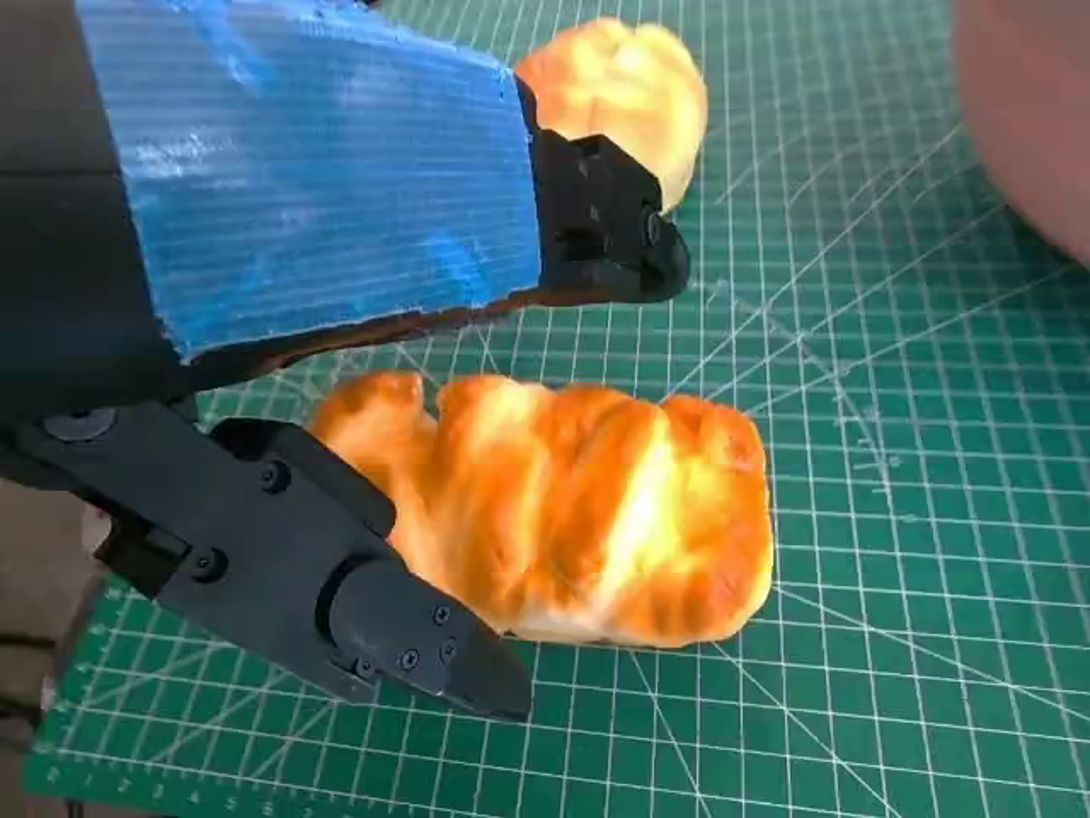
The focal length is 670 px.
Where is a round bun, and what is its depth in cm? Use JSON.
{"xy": [620, 86], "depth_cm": 20.6}
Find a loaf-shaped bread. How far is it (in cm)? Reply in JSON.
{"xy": [579, 513], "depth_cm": 13.8}
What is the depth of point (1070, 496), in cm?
16.7
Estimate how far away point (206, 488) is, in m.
0.07
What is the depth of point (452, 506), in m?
0.14
